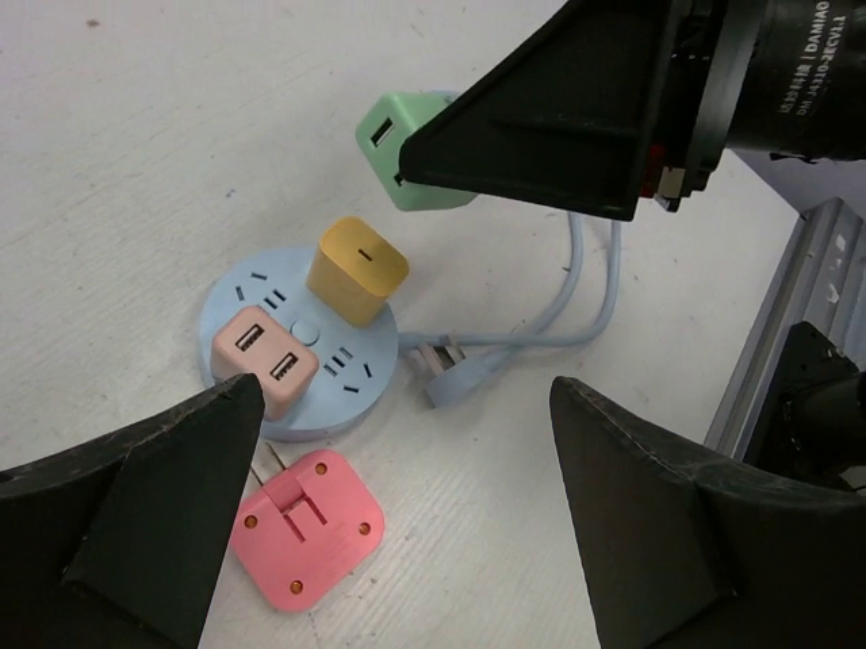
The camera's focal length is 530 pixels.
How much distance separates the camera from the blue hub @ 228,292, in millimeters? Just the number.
263

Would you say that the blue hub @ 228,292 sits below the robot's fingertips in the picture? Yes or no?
no

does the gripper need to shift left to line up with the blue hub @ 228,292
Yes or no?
yes

